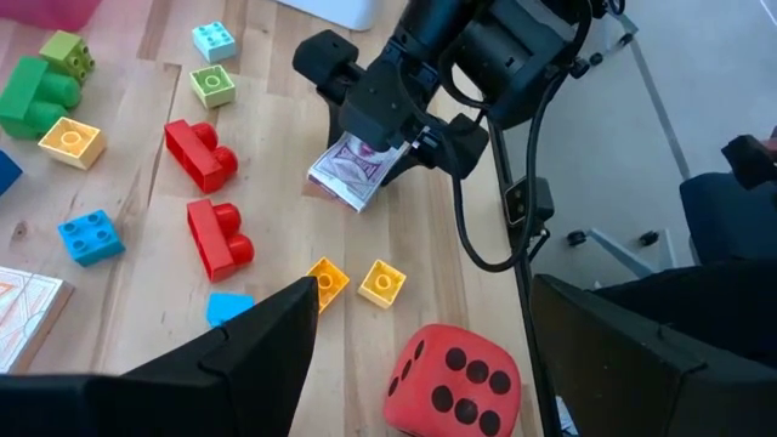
what sideways move puts the gripper in line with the pink-red die at pixel [454, 384], in millimeters? No need to be exact. Format: JSON Use signs: + is right.
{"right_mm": 34}
Work out how far the gripper fingertips are from the yellow block at pixel [74, 140]. I need it in millimeters. No need to be exact. Format: JSON
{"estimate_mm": 365}
tool tip to the blue block at pixel [92, 243], distance please
I need it in millimeters. No need to be exact. Format: JSON
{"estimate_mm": 307}
image from the wrist: is it up or down to get on the pink-red die at pixel [454, 384]
Format: JSON
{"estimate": "down"}
How much left-right adjustment before the fingers are lined up with the red block at pixel [225, 247], in millimeters? No need to be exact. Format: JSON Use signs: + is right.
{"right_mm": -146}
What's the forward offset of the pink-red die at pixel [454, 384] from the fingertips along the tool axis, in millimeters? No need to be exact. Format: JSON
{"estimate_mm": 126}
Robot, how far forward along the gripper's axis is the red block at pixel [225, 247] from your fingertips, in millimeters? No need to be exact. Format: JSON
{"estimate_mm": 195}
